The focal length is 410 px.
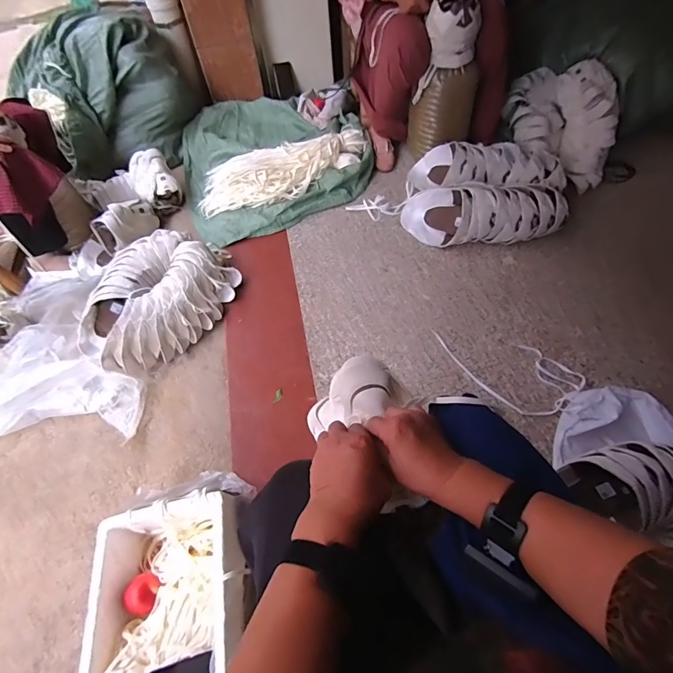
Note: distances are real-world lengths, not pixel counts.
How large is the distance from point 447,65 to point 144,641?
1.54 metres

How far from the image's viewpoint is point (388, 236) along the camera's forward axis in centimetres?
127.7

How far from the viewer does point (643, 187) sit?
1.24 metres

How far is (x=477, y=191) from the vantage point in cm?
114.0

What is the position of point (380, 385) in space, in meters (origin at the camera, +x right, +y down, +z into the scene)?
(0.055, 0.062, 0.518)

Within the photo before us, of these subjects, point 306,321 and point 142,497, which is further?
point 306,321

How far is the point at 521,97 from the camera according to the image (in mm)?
1389

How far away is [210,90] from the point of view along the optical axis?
1688mm

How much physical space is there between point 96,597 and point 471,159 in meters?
1.38

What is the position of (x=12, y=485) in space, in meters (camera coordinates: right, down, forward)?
(-0.816, 0.375, 1.037)

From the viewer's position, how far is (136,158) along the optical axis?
1.41 meters

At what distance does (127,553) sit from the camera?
0.80 metres

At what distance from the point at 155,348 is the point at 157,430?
217mm

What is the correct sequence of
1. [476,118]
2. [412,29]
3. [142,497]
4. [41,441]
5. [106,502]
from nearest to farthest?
[142,497] → [106,502] → [41,441] → [412,29] → [476,118]

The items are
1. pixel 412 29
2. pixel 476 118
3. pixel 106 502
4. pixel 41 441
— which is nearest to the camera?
pixel 106 502

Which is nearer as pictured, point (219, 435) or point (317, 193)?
point (219, 435)

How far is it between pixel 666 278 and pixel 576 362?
14.91 inches

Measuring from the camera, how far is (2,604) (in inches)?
34.86

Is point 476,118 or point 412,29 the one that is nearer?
point 412,29

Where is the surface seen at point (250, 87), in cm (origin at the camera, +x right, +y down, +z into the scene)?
(-35.1, -101.6, 168.1)

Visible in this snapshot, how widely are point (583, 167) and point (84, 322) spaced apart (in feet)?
5.14

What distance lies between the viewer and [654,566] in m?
0.29

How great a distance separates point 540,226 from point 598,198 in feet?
0.98
